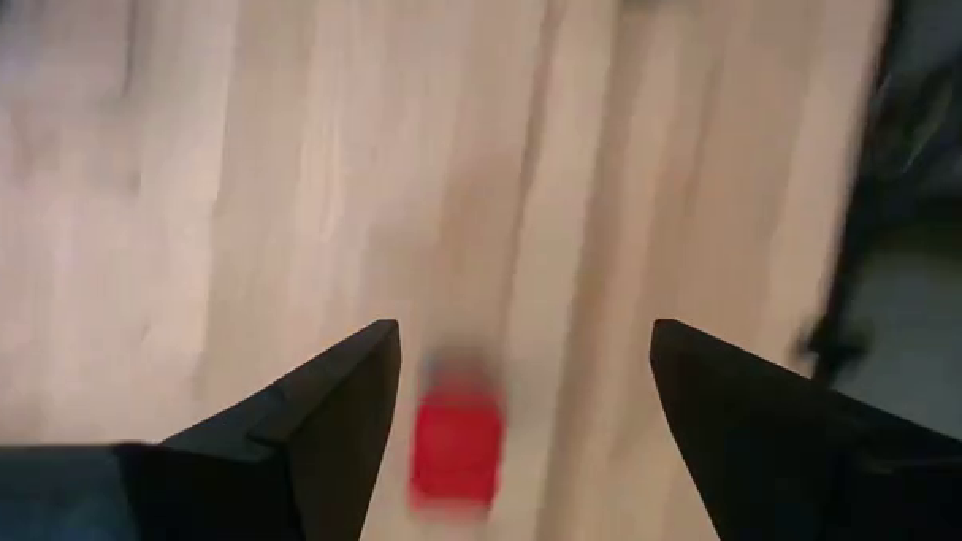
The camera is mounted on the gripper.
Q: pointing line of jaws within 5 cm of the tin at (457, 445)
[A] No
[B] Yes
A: A
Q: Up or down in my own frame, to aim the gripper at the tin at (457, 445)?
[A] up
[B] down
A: B
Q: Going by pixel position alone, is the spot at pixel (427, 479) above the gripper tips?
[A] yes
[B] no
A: B
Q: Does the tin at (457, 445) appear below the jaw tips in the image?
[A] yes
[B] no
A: A
